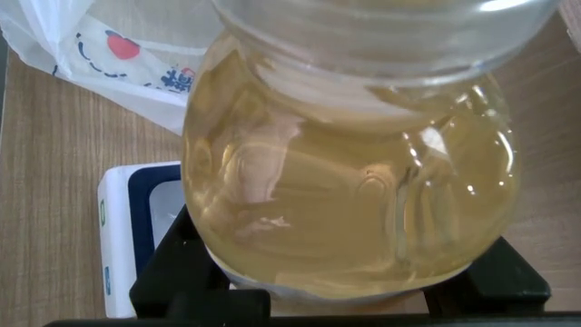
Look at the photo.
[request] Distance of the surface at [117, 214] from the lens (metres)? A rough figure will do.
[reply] 0.19 m
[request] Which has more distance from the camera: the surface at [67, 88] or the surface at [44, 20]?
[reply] the surface at [67, 88]
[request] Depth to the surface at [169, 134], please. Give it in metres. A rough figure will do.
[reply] 0.28 m
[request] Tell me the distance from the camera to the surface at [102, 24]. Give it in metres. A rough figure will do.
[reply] 0.27 m
